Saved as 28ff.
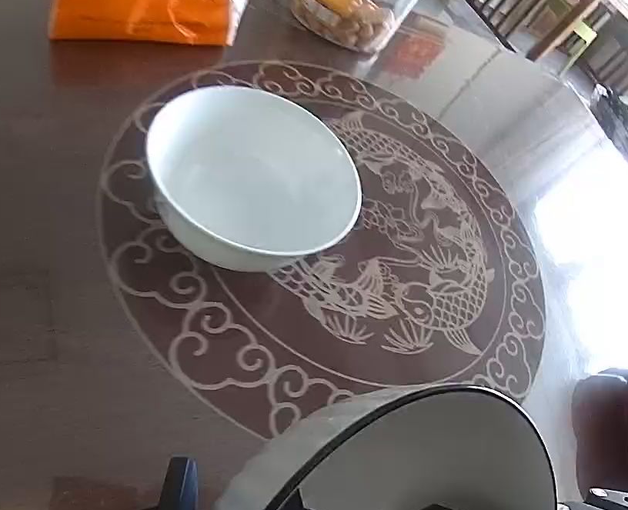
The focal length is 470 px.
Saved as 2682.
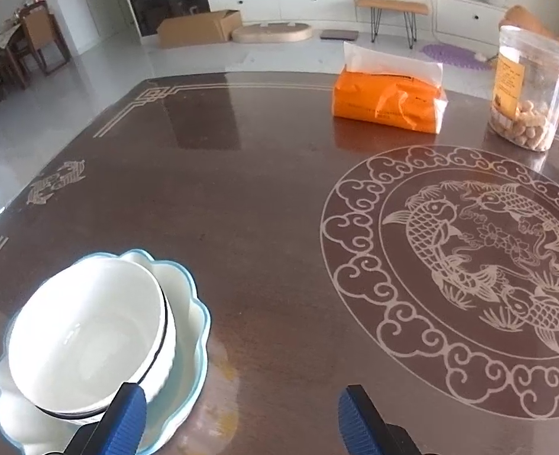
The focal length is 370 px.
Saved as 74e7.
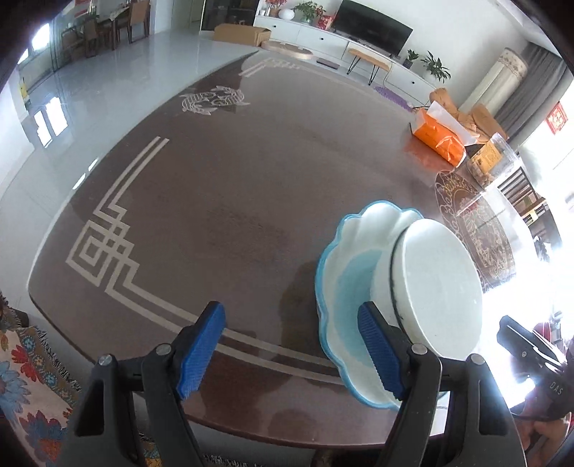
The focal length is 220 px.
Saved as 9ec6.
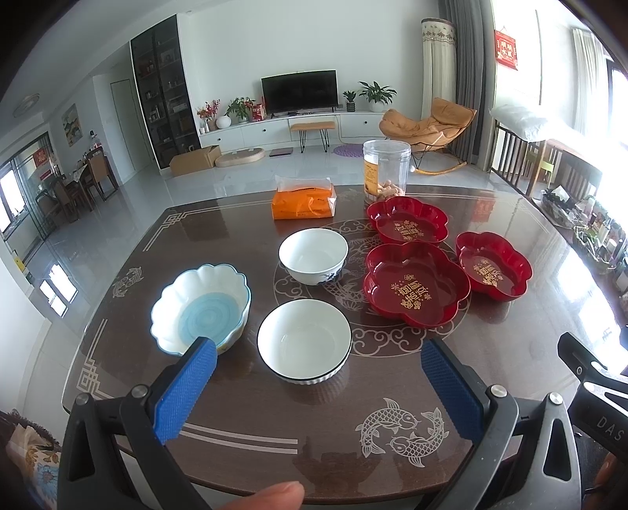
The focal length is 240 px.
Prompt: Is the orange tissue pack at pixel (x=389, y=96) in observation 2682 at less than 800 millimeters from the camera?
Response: yes

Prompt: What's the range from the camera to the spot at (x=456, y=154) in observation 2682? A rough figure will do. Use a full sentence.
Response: Relative to the camera, the spot at (x=456, y=154) in observation 2682 sits at a depth of 415 millimeters.

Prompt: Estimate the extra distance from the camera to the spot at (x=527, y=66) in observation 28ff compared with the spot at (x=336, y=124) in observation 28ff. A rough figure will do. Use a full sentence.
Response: Along the optical axis, the spot at (x=527, y=66) in observation 28ff is offset behind the spot at (x=336, y=124) in observation 28ff by 332 millimeters.

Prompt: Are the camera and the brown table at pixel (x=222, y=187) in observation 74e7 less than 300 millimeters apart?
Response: yes

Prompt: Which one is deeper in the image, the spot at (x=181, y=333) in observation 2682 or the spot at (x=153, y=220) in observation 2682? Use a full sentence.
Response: Of the spot at (x=153, y=220) in observation 2682 and the spot at (x=181, y=333) in observation 2682, the more distant from the viewpoint is the spot at (x=153, y=220) in observation 2682.

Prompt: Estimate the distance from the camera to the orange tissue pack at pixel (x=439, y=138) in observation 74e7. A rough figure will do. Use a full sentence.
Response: The distance from the camera to the orange tissue pack at pixel (x=439, y=138) in observation 74e7 comes out to 368 millimeters.

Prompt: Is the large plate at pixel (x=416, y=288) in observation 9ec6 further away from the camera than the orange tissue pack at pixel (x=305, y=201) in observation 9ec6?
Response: no

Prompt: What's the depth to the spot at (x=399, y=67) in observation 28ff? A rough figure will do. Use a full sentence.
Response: Seen from the camera, the spot at (x=399, y=67) in observation 28ff lies at a depth of 477 millimeters.

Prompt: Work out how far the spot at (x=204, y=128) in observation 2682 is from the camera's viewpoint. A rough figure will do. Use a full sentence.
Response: The spot at (x=204, y=128) in observation 2682 is at a depth of 504 millimeters.

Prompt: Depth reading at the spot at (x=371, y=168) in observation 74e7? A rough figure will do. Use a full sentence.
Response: The spot at (x=371, y=168) in observation 74e7 is at a depth of 285 millimeters.

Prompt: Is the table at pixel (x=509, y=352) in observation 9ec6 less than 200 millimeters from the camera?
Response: no

